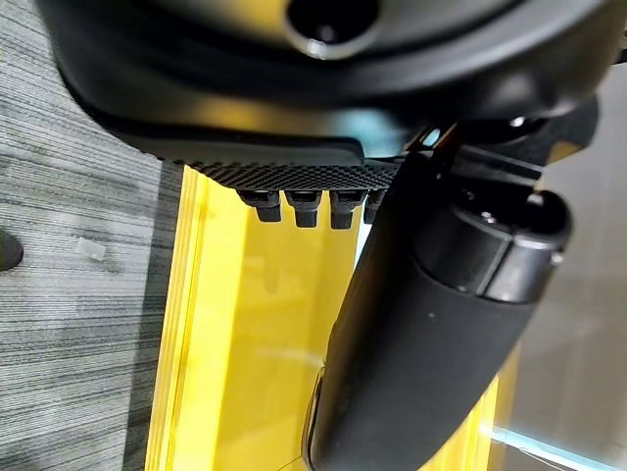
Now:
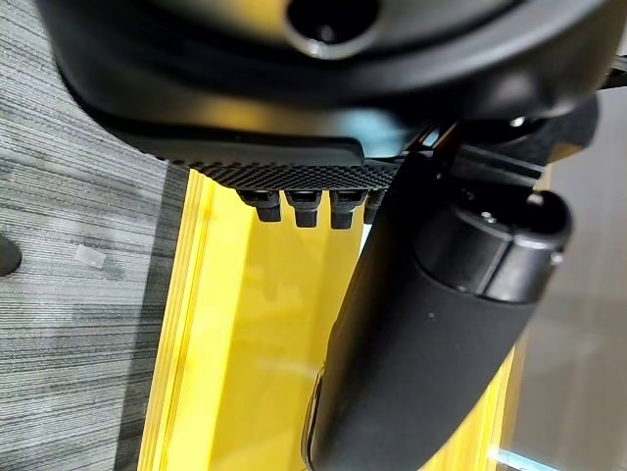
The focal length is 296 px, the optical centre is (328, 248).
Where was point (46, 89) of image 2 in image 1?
[38, 82]
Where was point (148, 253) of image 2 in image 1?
[148, 245]
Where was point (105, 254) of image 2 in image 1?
[105, 247]
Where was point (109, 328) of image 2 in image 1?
[113, 319]
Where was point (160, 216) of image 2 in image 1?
[157, 207]
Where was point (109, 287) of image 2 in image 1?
[111, 278]
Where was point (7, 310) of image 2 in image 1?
[12, 304]
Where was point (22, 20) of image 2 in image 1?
[10, 12]
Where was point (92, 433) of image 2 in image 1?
[101, 420]
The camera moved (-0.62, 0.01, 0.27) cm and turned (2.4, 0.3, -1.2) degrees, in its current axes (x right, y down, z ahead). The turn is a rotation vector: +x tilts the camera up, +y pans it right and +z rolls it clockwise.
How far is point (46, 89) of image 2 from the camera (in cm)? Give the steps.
Match in image 1: (38, 82)
Lens distortion: small
Without the rotation = (38, 82) rotated by (-2.4, -0.3, 1.2) degrees = (45, 91)
Disparity in y = 91 - 89 = 2 px, too small to triangulate
Depth by eye ~ 45.9 cm
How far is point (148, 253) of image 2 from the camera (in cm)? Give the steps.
Match in image 1: (148, 245)
Lens distortion: small
Without the rotation = (148, 245) rotated by (-2.4, -0.3, 1.2) degrees = (146, 254)
Disparity in x = 146 - 148 = -2 px, too small to triangulate
Depth by eye ~ 60.9 cm
